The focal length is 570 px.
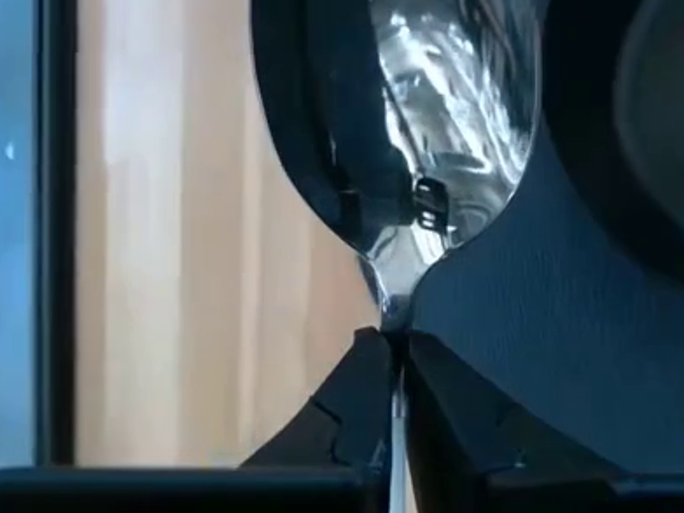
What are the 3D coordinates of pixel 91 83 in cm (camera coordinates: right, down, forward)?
(-16.5, -11.4, 37.2)

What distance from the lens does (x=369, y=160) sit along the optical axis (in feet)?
0.334

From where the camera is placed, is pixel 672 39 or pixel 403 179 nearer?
pixel 403 179

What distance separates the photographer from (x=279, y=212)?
0.976 ft

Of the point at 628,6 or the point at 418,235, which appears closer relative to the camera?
the point at 418,235

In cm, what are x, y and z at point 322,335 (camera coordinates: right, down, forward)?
(-1.0, 4.0, 28.4)

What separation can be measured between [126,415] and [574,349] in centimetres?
27.3

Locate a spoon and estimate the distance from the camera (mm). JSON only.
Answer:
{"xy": [453, 100], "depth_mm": 101}

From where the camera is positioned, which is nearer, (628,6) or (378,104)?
(378,104)

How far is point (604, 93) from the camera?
0.213 metres

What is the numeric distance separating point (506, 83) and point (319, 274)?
193 mm

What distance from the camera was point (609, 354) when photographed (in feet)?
0.711

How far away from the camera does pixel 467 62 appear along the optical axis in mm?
100

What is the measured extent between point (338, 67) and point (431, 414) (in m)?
0.061

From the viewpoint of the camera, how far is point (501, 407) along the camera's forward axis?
0.240ft

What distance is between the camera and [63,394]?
0.376 meters

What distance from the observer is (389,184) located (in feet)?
0.334
